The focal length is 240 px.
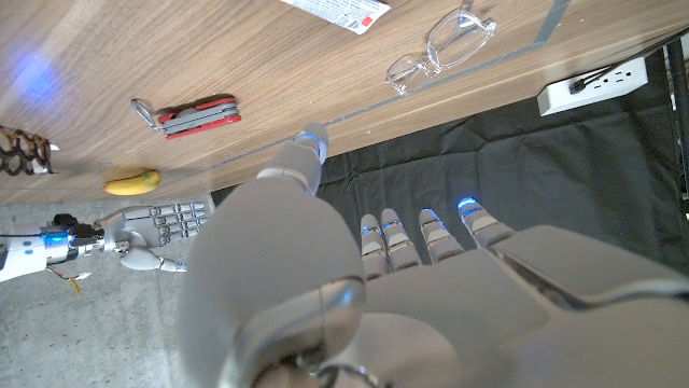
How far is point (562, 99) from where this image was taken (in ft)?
1.575

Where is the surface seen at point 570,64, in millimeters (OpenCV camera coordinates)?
(390, -226, 415)

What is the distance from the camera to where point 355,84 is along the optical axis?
0.351 meters

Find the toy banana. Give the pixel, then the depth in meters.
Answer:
[132,180], 0.588 meters

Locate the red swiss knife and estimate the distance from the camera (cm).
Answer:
(194, 113), 31.4 cm

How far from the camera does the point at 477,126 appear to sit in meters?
0.670

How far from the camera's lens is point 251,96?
1.083 ft

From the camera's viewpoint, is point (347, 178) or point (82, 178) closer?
point (82, 178)

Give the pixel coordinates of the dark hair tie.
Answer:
(22, 151)

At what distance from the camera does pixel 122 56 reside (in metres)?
0.221

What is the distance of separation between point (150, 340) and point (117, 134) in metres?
0.883

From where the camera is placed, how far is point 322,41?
0.819 feet

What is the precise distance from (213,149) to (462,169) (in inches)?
25.92

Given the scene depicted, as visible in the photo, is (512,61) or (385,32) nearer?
(385,32)

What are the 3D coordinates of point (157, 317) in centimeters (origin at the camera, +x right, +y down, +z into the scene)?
(-74.6, 40.6, 94.7)

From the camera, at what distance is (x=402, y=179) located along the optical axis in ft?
2.580

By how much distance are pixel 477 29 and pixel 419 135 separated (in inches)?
19.12

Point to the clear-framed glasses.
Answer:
(441,49)

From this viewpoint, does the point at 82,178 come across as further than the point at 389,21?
Yes

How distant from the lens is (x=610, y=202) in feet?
1.875

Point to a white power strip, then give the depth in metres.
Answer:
(603,80), 0.443 metres

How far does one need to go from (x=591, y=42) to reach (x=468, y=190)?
1.293 ft
